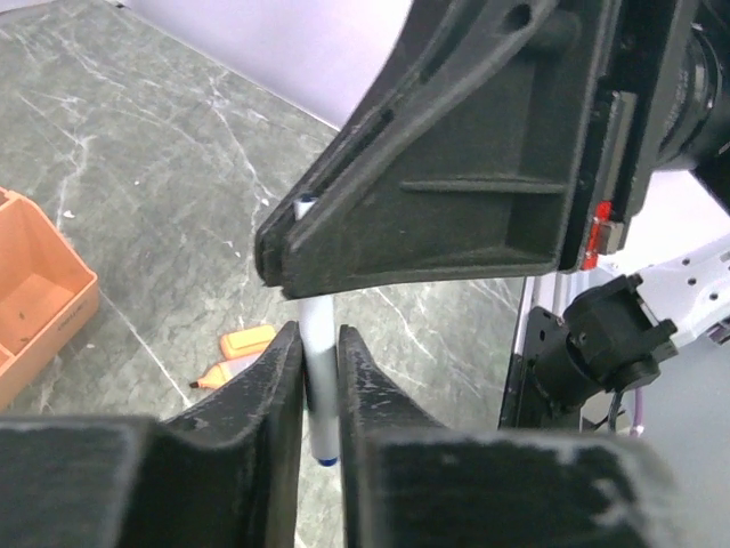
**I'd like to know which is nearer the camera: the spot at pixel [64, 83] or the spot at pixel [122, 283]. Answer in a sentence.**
I'd say the spot at pixel [122, 283].

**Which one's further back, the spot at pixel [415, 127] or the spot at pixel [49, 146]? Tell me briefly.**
The spot at pixel [49, 146], by depth.

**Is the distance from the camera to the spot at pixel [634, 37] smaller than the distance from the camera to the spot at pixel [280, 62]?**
Yes

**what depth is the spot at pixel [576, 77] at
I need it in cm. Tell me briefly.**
Roughly 12.4 cm.

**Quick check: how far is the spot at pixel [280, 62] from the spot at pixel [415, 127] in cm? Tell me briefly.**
Around 67.2 cm.

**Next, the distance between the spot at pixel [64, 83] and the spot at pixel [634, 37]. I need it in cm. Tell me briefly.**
Estimated: 60.2 cm.

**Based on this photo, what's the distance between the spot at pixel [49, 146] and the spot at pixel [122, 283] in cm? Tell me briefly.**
approx 18.4 cm

